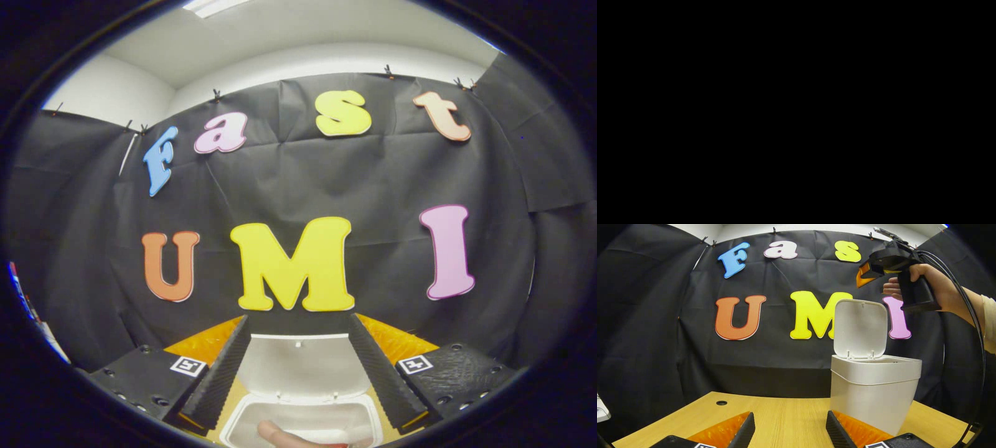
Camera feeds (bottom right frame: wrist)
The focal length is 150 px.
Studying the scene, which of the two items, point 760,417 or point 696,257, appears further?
point 696,257

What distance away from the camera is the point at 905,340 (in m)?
0.74

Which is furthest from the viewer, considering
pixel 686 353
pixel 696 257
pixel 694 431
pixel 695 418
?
pixel 696 257

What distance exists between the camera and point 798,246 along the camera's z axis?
33.42 inches

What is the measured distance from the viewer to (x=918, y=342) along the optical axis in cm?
68.9

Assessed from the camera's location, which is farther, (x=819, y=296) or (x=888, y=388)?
(x=819, y=296)

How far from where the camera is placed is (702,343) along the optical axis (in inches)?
27.99

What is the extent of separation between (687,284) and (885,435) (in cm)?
116.0

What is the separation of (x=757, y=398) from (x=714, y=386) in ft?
0.95

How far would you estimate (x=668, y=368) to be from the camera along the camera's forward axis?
591 millimetres

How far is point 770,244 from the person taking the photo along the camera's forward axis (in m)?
0.83

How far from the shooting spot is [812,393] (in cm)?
68.9

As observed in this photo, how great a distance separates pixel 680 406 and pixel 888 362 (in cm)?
107.6

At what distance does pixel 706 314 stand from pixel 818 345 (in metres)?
0.66

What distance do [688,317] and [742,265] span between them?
495 millimetres

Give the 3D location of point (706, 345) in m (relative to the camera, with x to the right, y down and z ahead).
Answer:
(-0.496, 0.046, 0.714)

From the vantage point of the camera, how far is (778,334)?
2.449ft

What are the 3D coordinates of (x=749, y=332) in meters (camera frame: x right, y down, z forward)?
(-0.242, -0.021, 0.740)

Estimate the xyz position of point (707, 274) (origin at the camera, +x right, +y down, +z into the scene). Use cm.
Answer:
(-57.4, -48.6, 77.9)

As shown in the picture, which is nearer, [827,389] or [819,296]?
[827,389]

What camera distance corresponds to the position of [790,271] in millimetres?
804

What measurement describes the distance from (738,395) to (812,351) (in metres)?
0.45

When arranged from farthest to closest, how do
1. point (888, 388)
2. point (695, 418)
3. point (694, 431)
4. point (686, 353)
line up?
point (686, 353) > point (695, 418) > point (694, 431) > point (888, 388)
